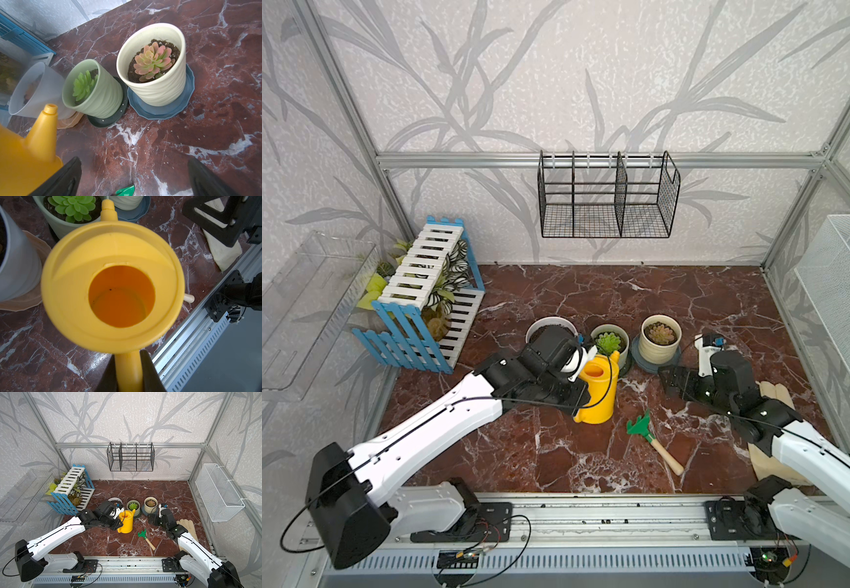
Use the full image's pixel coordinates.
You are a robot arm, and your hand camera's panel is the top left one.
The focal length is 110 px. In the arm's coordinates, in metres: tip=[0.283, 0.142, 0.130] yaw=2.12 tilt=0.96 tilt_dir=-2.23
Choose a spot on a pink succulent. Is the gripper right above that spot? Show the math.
Pink succulent: at (151, 62)
Going straight down, the gripper lands at: (165, 156)
Error right in the picture ≈ 0.012 m, after correcting for the viewing angle (in raw pixels, the point is left of the landing spot)
Error up in the picture ≈ 0.121 m
Picture right, in the arm's axes = (cos(yaw), sin(yaw)) = (cos(2.12), sin(2.12)) = (-0.522, 0.853)
Picture up, in the arm's axes = (-sin(yaw), cos(yaw)) = (-0.853, -0.522)
Move = error right · picture right + error up · picture up = 0.012 · (-0.522, 0.853) + 0.121 · (-0.853, -0.522) = (-0.109, -0.053) m
Goal = tip + move = (0.283, 0.142) + (-0.109, -0.053) = (0.174, 0.089) m
Length of the move = √((-0.109)² + (-0.053)²) = 0.121 m
Lined up (within 0.02 m)? 0.121 ≥ 0.02, so no
